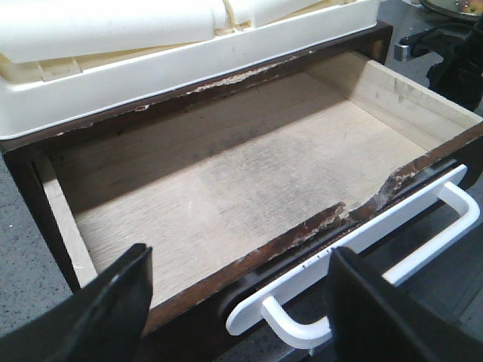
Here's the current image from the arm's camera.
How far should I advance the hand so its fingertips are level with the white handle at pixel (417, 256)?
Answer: 8.9 cm.
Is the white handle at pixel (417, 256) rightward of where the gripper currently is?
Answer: Yes.
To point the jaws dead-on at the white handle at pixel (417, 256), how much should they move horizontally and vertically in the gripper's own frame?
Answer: Right by 10.5 cm, down by 5.5 cm.
